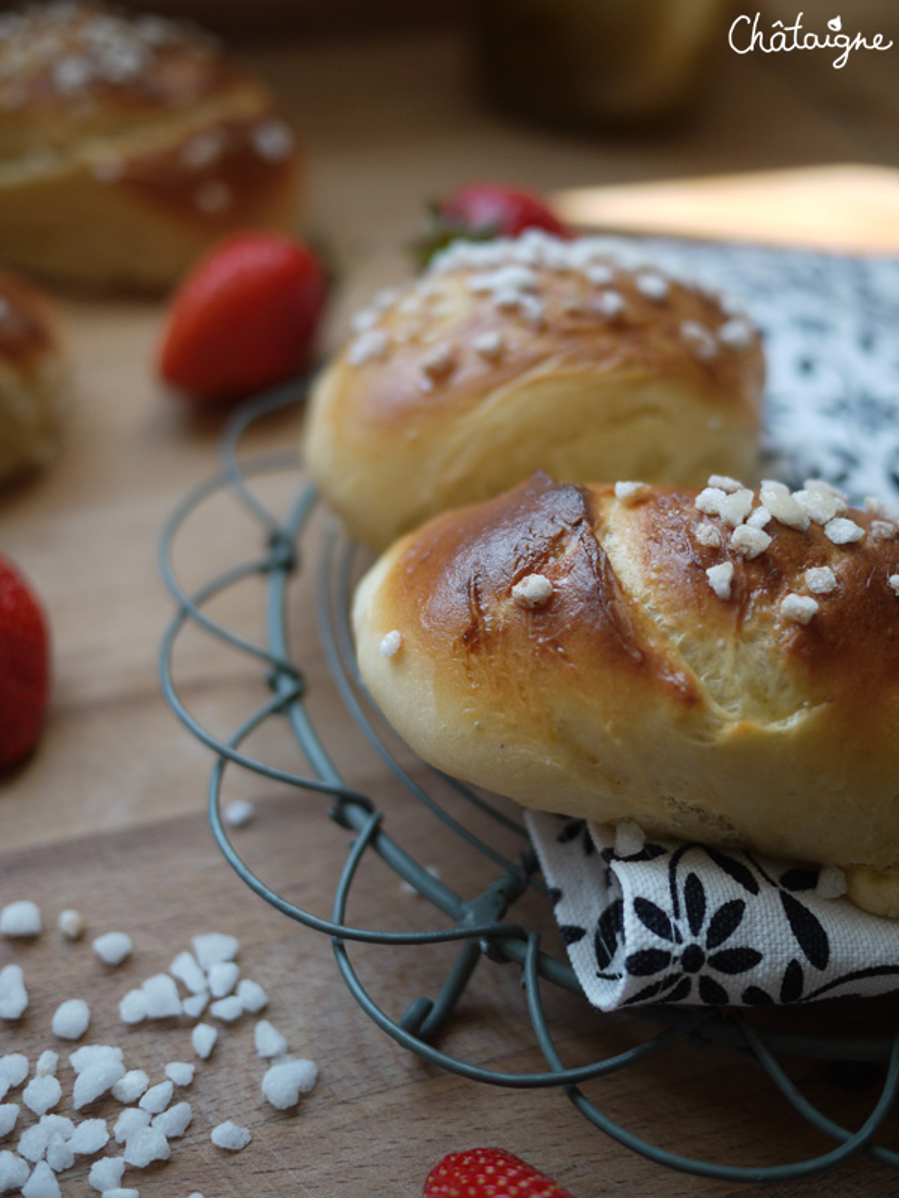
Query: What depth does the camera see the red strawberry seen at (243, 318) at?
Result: Approximately 35.7 centimetres.
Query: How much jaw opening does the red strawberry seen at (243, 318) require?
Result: Approximately 3.2 centimetres.
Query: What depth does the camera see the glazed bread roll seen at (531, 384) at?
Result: Approximately 28.2 centimetres.
